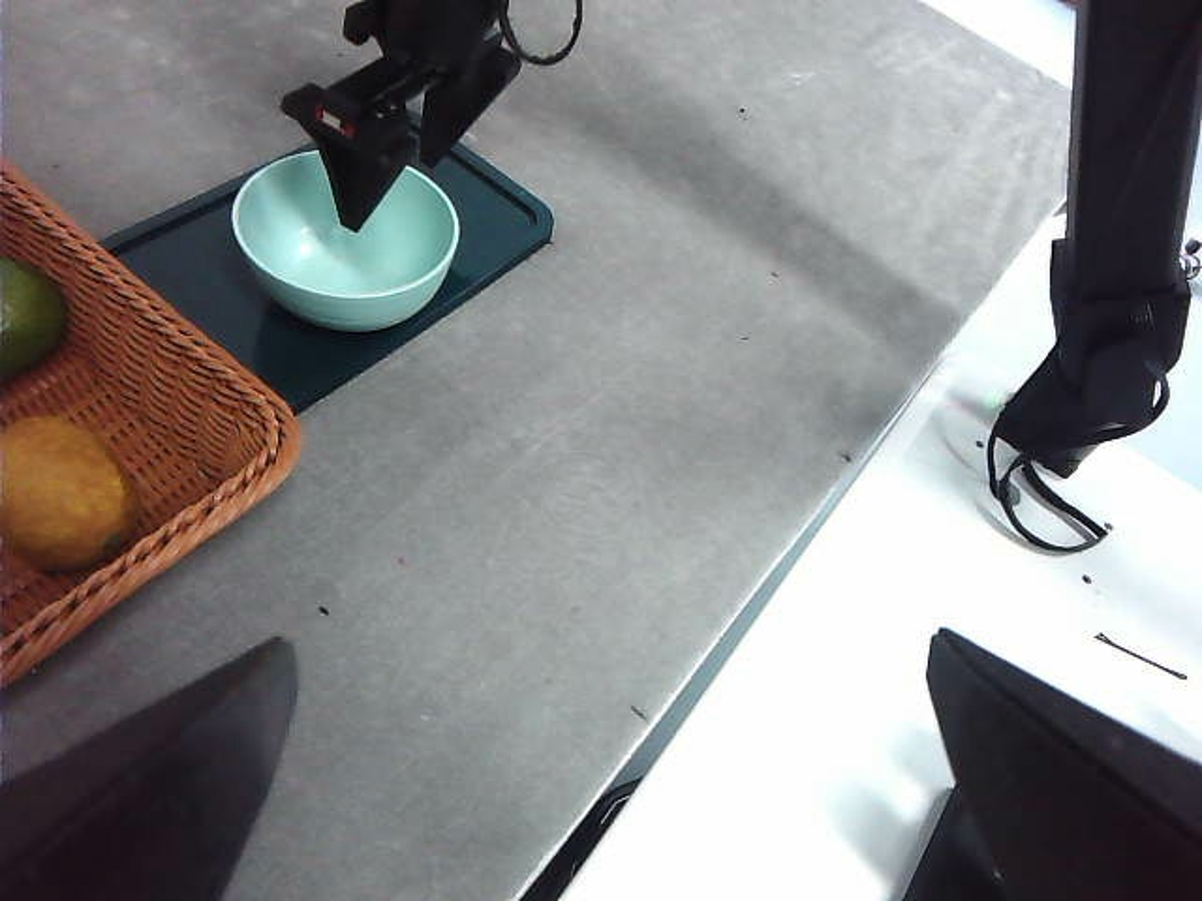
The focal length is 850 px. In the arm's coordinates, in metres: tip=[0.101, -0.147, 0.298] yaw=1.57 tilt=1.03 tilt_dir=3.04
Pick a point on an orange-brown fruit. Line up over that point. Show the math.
Orange-brown fruit: at (57, 492)
Spot straight below the gripper: below the picture
Error right in the picture ≈ -0.201 m
Error up in the picture ≈ 0.154 m
Picture right, in the arm's axes = (cos(yaw), sin(yaw)) = (cos(1.57), sin(1.57)) = (0.001, 1.000)
Picture up, in the arm's axes = (-sin(yaw), cos(yaw)) = (-1.000, 0.001)
Move = error right × picture right + error up × picture up = -0.201 × (0.001, 1.000) + 0.154 × (-1.000, 0.001) = (-0.154, -0.201) m
Goal = tip + move = (0.101, -0.147) + (-0.154, -0.201) = (-0.053, -0.348) m
Length of the move = √((-0.154)² + (-0.201)²) = 0.253 m
Lined up to begin with (within 0.02 m)? 0.253 ≥ 0.02, so no
